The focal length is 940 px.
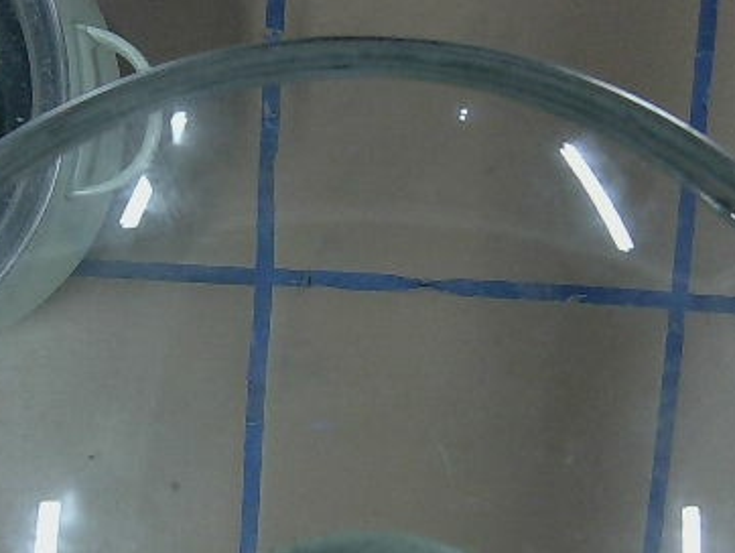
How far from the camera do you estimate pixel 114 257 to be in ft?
1.717

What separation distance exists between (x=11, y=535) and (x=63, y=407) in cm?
8.3

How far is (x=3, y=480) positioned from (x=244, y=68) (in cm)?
41.5

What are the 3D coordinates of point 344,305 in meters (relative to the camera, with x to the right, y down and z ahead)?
(-0.013, 0.017, 0.534)

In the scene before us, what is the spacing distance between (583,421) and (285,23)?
281 mm

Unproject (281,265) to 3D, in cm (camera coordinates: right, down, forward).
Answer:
(-4.9, -0.6, 53.0)

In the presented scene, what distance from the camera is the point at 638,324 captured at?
54.6 centimetres

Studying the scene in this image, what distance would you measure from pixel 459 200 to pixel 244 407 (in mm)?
170

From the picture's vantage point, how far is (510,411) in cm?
54.4

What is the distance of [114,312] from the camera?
1.722ft

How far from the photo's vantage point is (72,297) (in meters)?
0.523

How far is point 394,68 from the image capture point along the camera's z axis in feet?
0.642

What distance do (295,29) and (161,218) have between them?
0.128 metres

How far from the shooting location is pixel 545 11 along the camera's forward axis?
0.532 metres

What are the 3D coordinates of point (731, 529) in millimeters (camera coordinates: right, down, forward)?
(213, 149, 557)

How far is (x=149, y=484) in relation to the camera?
0.532m

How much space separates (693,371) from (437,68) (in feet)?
1.330

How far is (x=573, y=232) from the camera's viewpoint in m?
0.540
